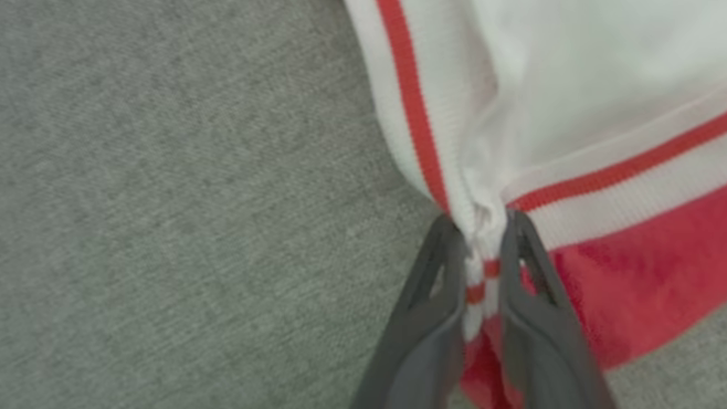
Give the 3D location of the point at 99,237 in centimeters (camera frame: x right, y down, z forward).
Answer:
(-5.5, 0.7, 12.6)

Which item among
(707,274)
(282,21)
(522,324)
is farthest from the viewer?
(282,21)

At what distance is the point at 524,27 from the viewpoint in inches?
3.60

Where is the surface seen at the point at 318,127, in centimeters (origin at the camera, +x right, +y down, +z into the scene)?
(-0.9, -1.6, 11.7)

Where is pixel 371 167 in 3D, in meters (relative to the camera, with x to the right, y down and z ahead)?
(0.002, -0.008, 0.114)

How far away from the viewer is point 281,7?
11.9 centimetres

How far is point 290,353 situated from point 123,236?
0.044 m

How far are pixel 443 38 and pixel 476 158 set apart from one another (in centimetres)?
2.3

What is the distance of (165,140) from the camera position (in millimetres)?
123

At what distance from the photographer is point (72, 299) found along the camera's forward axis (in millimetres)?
127

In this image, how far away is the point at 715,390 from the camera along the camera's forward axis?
10.4 cm

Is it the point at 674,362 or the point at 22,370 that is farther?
the point at 22,370

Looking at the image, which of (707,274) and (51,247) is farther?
(51,247)

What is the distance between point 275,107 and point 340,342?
0.168 ft

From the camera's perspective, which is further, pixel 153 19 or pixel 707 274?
pixel 153 19

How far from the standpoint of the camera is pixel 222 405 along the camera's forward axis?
0.396ft

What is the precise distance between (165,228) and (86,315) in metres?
0.026

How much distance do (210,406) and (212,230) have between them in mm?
37

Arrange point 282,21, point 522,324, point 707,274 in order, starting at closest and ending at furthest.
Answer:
point 522,324 < point 707,274 < point 282,21

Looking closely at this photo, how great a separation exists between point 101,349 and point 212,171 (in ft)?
0.148

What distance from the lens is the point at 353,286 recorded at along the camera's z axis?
115mm

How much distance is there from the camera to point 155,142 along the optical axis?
12.4 cm

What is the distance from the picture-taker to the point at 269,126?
119 mm
